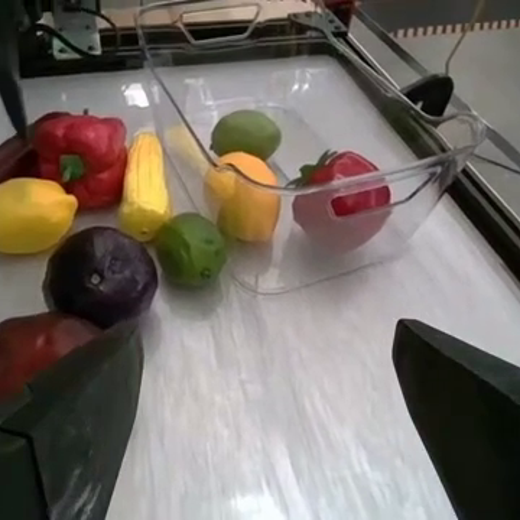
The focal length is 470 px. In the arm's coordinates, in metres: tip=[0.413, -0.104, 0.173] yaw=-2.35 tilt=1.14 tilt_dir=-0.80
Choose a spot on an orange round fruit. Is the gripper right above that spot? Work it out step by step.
Orange round fruit: pixel (243, 198)
Spot straight below the gripper: below the picture
Gap right in the picture ≈ 0.008 m
Gap up in the picture ≈ 0.187 m
Picture right, in the arm's axes = (cos(yaw), sin(yaw)) = (cos(-2.35), sin(-2.35)) = (-0.703, -0.711)
Picture up, in the arm's axes = (-sin(yaw), cos(yaw)) = (0.711, -0.703)
Move = gap right × picture right + gap up × picture up = 0.008 × (-0.703, -0.711) + 0.187 × (0.711, -0.703) = (0.127, -0.137) m
Goal = tip + move = (0.413, -0.104) + (0.127, -0.137) = (0.540, -0.241) m
Length of the move = √(0.127² + (-0.137)²) = 0.187 m
Lined up (within 0.02 m)? 0.187 ≥ 0.02, so no
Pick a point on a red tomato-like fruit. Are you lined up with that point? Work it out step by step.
Red tomato-like fruit: pixel (345, 201)
Spot straight below the gripper: below the picture
Gap right in the picture ≈ 0.065 m
Gap up in the picture ≈ 0.157 m
Picture right, in the arm's axes = (cos(yaw), sin(yaw)) = (cos(-2.35), sin(-2.35)) = (-0.703, -0.711)
Picture up, in the arm's axes = (-sin(yaw), cos(yaw)) = (0.711, -0.703)
Move = gap right × picture right + gap up × picture up = 0.065 × (-0.703, -0.711) + 0.157 × (0.711, -0.703) = (0.066, -0.157) m
Goal = tip + move = (0.413, -0.104) + (0.066, -0.157) = (0.479, -0.261) m
Length of the move = √(0.066² + (-0.157)²) = 0.170 m
Lined up (within 0.02 m)? 0.170 ≥ 0.02, so no
